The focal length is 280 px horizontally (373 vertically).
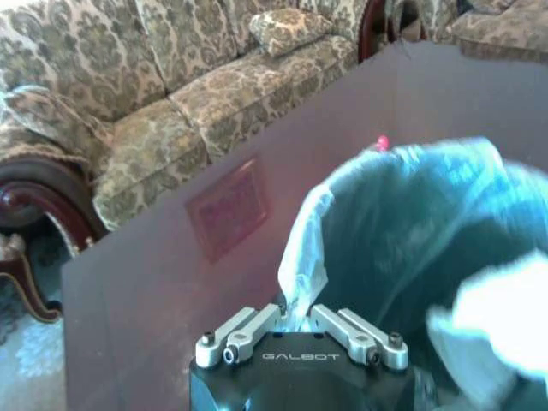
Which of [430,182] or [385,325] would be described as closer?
[430,182]

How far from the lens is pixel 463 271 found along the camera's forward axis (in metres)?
0.25

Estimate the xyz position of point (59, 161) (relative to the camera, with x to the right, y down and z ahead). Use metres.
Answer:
(-0.927, -0.150, 1.173)

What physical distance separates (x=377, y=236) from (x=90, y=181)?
1422 mm

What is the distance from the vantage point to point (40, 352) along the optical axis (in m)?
1.34

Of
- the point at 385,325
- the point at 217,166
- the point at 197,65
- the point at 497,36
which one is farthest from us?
the point at 197,65

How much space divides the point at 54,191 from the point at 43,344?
25.00 inches

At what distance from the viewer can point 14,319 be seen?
4.871 ft

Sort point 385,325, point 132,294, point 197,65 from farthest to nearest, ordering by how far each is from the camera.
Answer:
1. point 197,65
2. point 132,294
3. point 385,325

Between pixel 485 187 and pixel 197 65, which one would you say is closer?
pixel 485 187

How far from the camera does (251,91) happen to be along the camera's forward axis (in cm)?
152.5

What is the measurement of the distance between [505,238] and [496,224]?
0.01 meters

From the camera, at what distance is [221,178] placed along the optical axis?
3.351ft

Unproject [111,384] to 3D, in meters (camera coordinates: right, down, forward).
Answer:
(-0.366, 0.292, 0.610)

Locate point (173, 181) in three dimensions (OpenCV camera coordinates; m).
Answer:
(-0.509, -0.097, 1.356)

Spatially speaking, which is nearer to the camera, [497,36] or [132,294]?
[132,294]

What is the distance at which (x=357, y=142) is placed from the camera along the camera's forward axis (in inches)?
39.06

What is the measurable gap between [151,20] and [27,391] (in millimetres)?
1584

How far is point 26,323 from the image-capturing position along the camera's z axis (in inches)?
57.40

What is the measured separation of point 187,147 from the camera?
1385mm

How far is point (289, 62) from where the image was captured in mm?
1704

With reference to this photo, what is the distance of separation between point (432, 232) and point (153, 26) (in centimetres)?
191.8

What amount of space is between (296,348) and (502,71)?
1.36 metres
